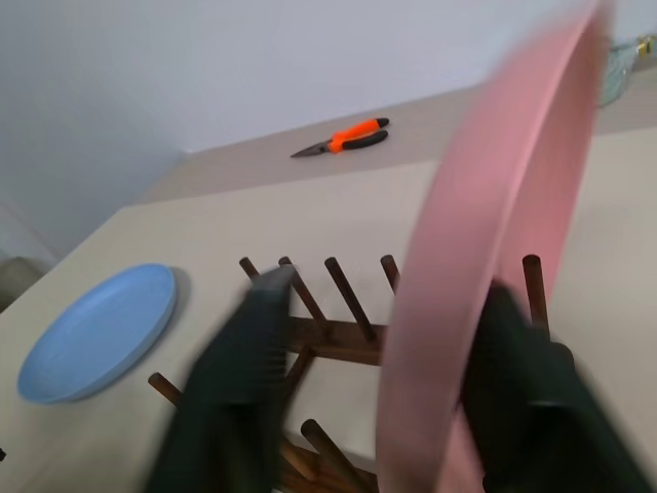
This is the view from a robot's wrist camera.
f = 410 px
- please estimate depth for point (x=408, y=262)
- 76 mm
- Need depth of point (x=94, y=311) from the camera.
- 521 mm
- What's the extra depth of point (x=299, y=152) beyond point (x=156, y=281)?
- 138 mm
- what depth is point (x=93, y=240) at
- 765 mm
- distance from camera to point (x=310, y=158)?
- 621 mm
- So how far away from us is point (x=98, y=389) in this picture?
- 399 mm
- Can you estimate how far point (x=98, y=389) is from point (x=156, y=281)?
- 146 mm
